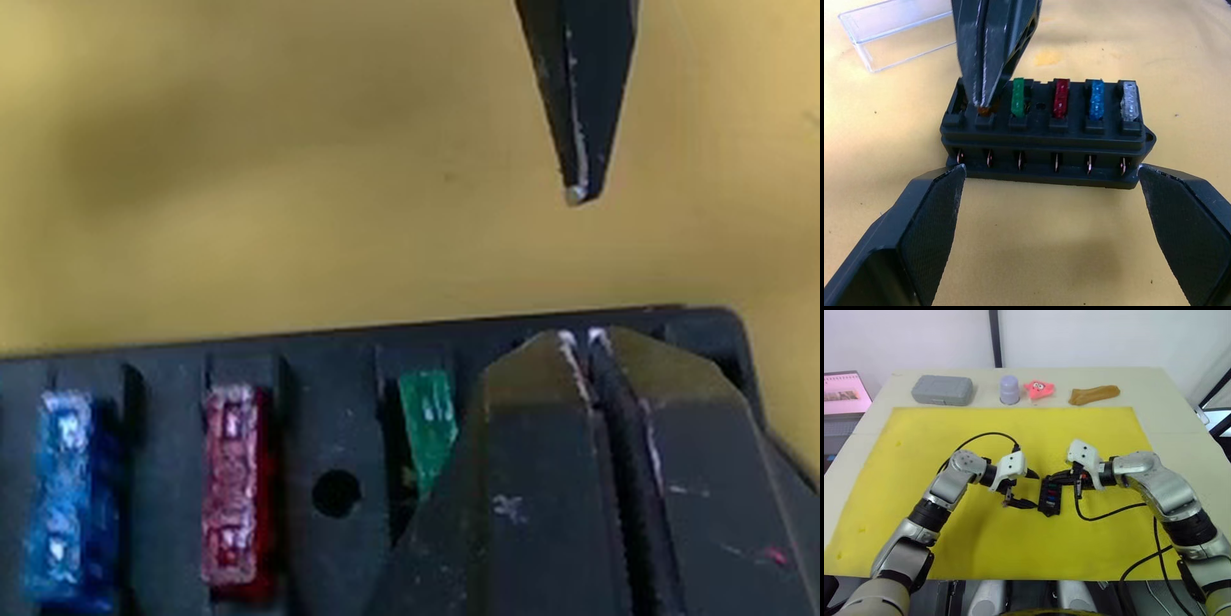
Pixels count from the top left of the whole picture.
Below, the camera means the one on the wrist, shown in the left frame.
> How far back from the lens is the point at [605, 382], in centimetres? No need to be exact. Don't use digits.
Nine centimetres
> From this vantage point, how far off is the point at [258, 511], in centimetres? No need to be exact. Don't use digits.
Eleven centimetres
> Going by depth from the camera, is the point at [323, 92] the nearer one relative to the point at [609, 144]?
No
